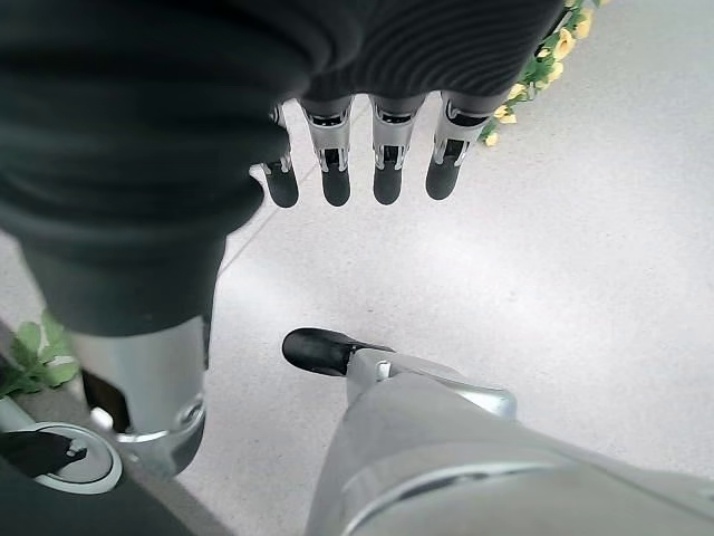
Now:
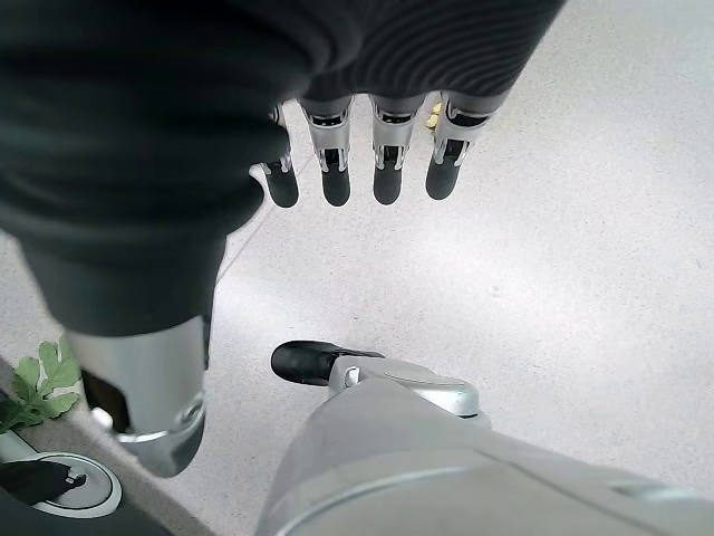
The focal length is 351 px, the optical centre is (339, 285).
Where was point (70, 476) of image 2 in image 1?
[72, 449]
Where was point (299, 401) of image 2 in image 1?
[306, 389]
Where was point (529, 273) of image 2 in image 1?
[546, 280]
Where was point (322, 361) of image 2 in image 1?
[335, 351]
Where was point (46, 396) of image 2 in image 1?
[46, 364]
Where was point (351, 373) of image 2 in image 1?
[382, 367]
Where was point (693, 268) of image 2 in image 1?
[704, 290]
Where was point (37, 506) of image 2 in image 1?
[38, 479]
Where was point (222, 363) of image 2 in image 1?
[231, 345]
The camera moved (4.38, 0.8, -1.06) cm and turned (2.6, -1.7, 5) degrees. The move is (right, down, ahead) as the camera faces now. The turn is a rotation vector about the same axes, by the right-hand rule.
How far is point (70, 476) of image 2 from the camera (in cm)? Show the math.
Match in image 1: (72, 449)
Lens distortion: small
Corrected for the turn = (72, 449) rotated by (-2.6, 1.7, -5) degrees = (98, 488)
Disparity in x = 98 − 70 = 28 px
Pixels from centre = 98 − 339 = -241 px
Depth = (focal length × move right − pixels from centre × move ahead) / disparity = (351 × 4.38 − (-241) × (-1.06)) / 28 = (1537.38 − 255.46) / 28 = 1281.92 / 28 = 45.8 cm
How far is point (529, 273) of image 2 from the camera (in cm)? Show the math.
Match in image 1: (546, 280)
Lens distortion: small
Corrected for the turn = (546, 280) rotated by (-2.6, 1.7, -5) degrees = (560, 277)
Disparity in x = 560 − 529 = 31 px
Pixels from centre = 560 − 339 = 221 px
Depth = (focal length × move right − pixels from centre × move ahead) / disparity = (351 × 4.38 − 221 × (-1.06)) / 31 = (1537.38 − (-234.26)) / 31 = 1771.64 / 31 = 57.1 cm
